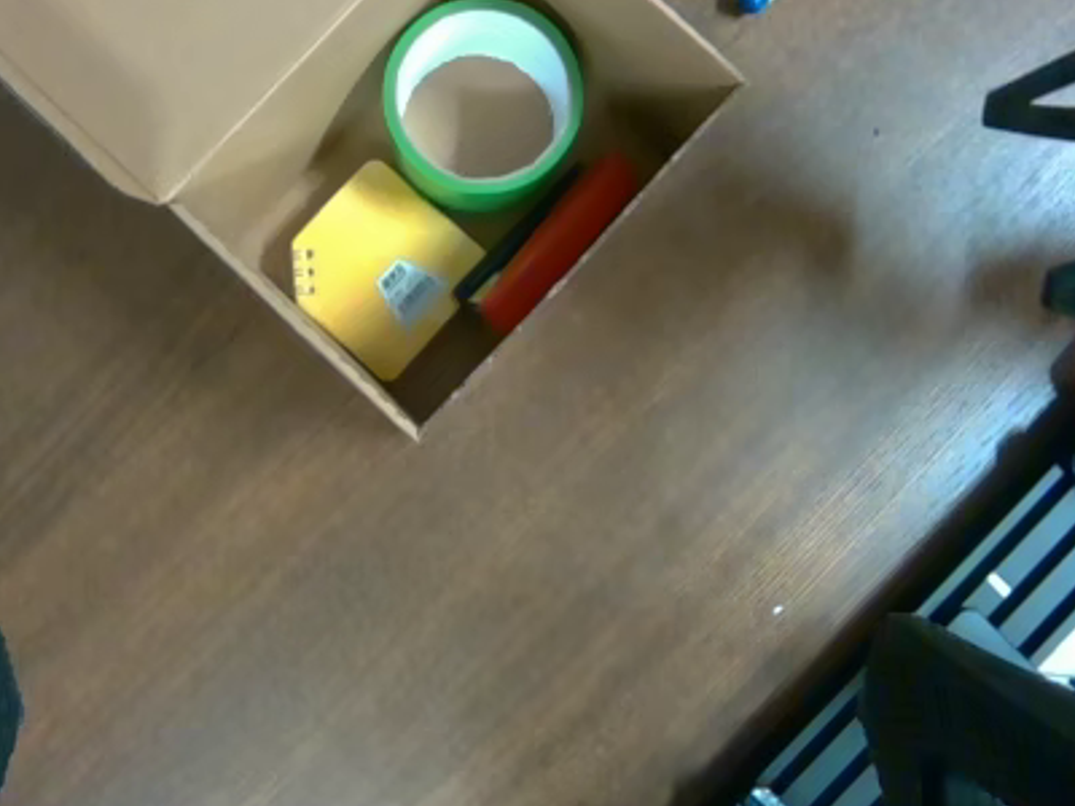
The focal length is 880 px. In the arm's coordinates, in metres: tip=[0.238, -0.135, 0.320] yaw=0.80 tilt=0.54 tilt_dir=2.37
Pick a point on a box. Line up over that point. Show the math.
Box: at (184, 4)
Spot straight below the gripper: (446, 478)
Gap right in the image: about -0.103 m
Gap up in the image: about 0.187 m
Image right, in the arm's axes = (cos(yaw), sin(yaw)) = (cos(0.80), sin(0.80)) = (0.697, 0.717)
Image up, in the arm's axes = (-sin(yaw), cos(yaw)) = (-0.717, 0.697)
Move = gap right * image right + gap up * image up = -0.103 * (0.697, 0.717) + 0.187 * (-0.717, 0.697) = (-0.206, 0.056) m
Target = tip + move = (0.238, -0.135) + (-0.206, 0.056) = (0.032, -0.079) m
Length of the move = sqrt((-0.206)^2 + 0.056^2) = 0.213 m
Lined up before the move (within 0.02 m)? 0.213 >= 0.02, so no
